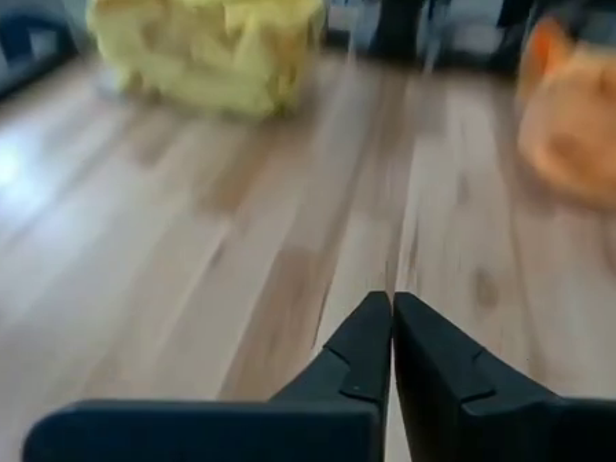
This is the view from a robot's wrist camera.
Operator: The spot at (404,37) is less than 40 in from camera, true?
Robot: Yes.
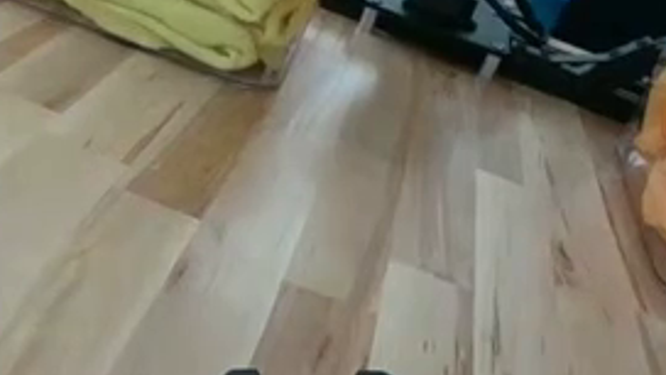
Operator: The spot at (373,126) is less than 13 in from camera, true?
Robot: No.
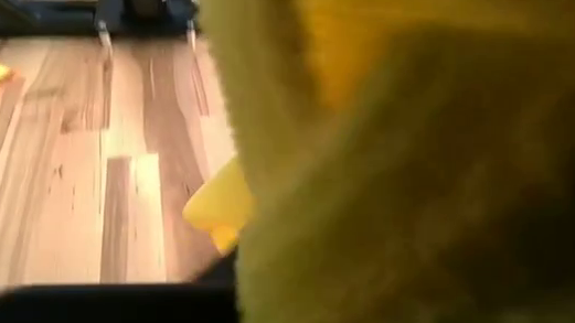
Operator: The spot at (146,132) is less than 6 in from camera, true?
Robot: No.
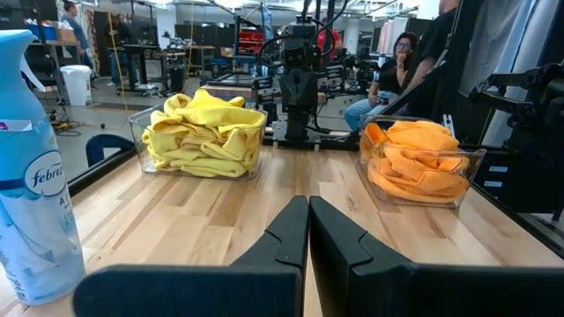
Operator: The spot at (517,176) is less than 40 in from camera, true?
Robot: Yes.
